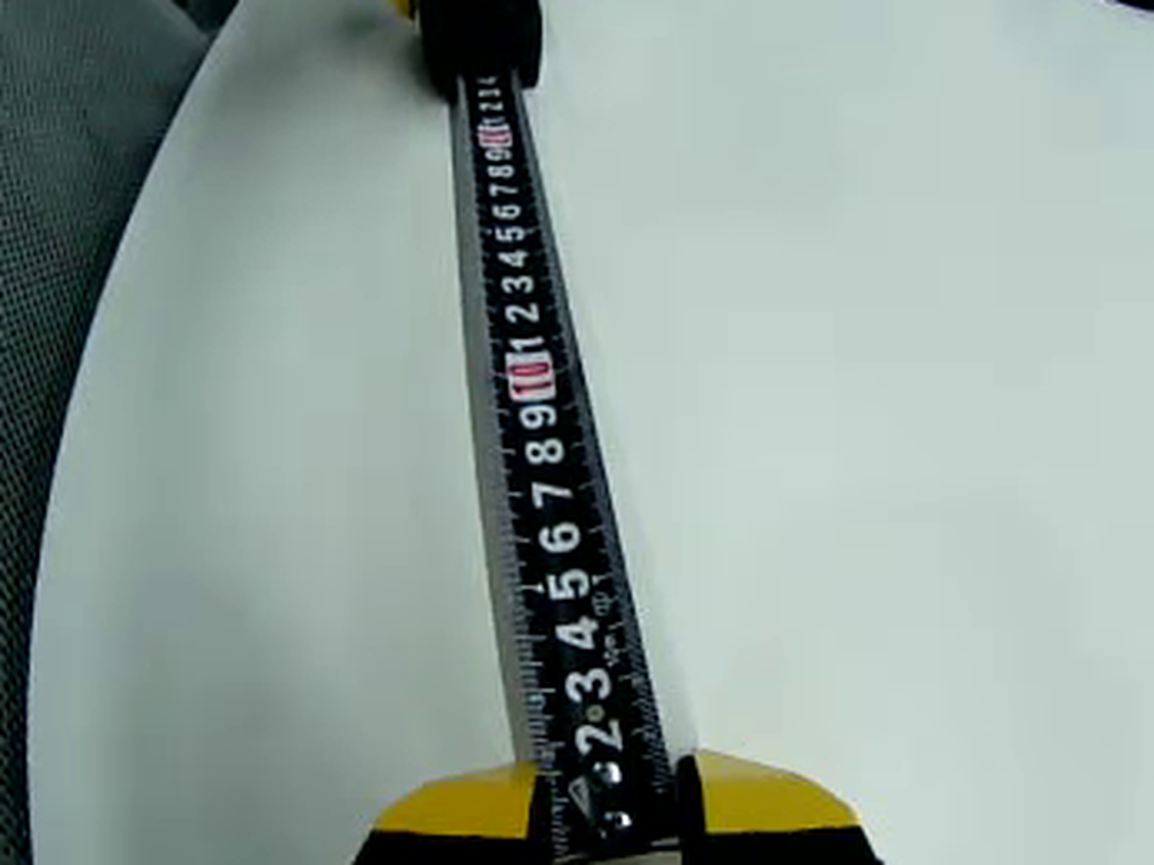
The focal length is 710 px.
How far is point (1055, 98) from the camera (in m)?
0.250
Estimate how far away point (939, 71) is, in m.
0.255
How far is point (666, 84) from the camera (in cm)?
24.4
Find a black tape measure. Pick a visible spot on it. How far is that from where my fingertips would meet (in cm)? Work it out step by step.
Where the fingertips would meet: pixel (616, 756), depth ≈ 12.5 cm
Black tape measure: pixel (563, 607), depth ≈ 13.2 cm
Ahead = object depth - fingertip depth = 13.2 - 12.5 = 0.7 cm
Right of the fingertips ≈ -1.0 cm
Down from the fingertips ≈ -2.9 cm
Total distance = √(ahead² + right² + down²) = √(0.7² + (-1.0)² + (-2.9)²) = 3.1 cm
